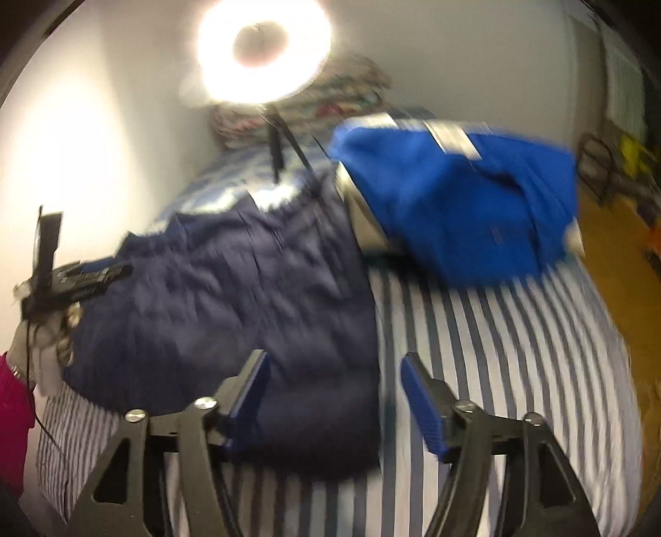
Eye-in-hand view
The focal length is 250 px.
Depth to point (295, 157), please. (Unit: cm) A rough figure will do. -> Somewhere near 71 cm.
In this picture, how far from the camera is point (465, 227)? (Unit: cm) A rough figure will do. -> I'd say 24 cm.
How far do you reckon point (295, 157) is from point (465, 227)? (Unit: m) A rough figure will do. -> It comes to 0.62 m.
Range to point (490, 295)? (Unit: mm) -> Approximately 252 mm.
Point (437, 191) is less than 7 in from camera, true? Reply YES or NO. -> NO
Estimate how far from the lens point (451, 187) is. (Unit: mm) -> Around 239 mm.
